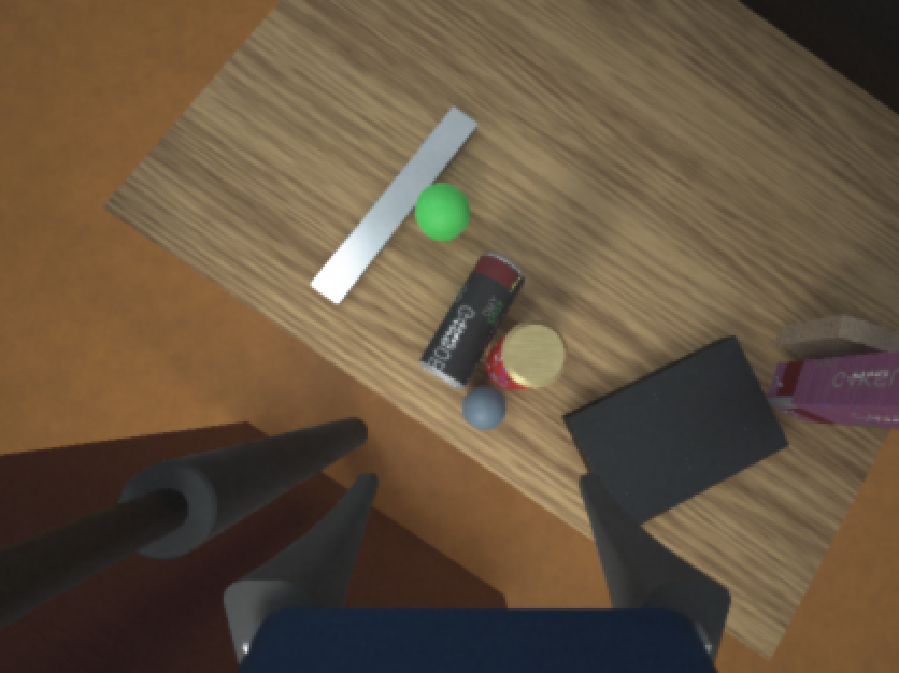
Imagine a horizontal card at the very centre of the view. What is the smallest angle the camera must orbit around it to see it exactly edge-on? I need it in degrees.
82
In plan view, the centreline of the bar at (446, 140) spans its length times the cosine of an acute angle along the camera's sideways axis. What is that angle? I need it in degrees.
54
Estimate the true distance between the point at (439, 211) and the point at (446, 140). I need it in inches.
4.2
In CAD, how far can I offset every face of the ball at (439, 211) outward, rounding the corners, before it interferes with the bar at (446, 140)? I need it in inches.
0.3
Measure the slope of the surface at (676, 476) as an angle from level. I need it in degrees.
0
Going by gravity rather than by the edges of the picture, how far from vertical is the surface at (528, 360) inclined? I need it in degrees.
90
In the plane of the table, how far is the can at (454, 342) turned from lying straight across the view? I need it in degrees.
60
